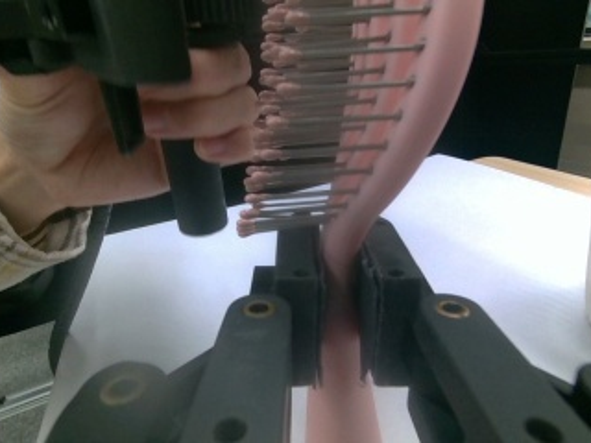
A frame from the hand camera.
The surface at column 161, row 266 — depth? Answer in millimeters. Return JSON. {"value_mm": 402}
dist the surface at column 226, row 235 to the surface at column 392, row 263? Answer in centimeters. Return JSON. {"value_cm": 38.1}
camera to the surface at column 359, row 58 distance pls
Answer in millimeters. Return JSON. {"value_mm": 74}
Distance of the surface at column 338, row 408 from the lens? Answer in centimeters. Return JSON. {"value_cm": 8.4}
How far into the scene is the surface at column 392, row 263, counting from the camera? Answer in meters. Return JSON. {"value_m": 0.080}
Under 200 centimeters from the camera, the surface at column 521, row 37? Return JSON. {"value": true}
